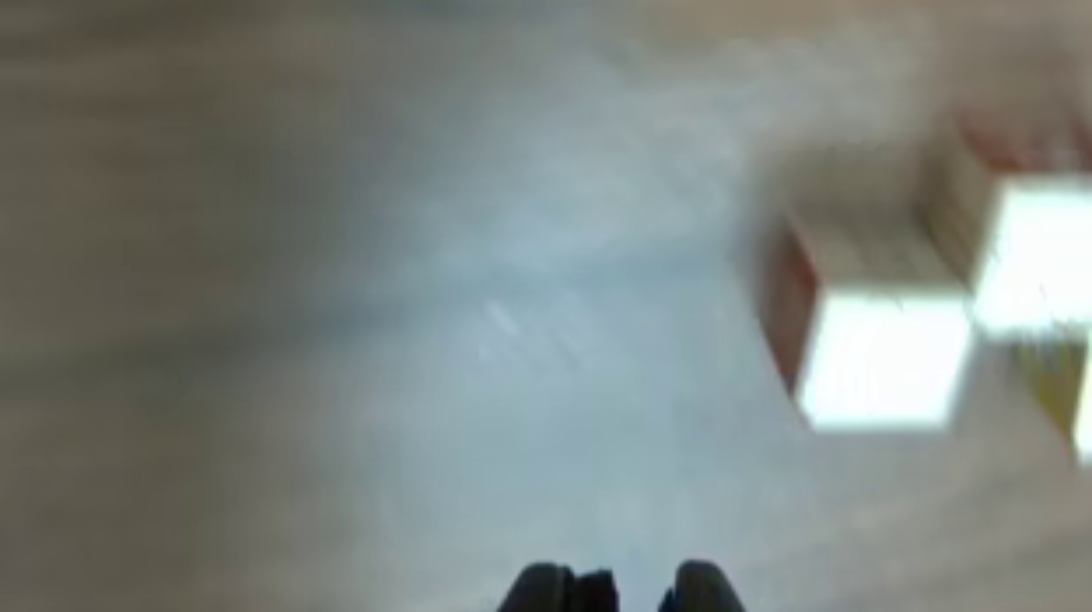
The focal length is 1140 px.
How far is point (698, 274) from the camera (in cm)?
24.6
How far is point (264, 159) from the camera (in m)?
0.22
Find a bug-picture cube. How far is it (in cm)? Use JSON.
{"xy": [866, 312], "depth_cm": 21.9}
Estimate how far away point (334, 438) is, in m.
0.26
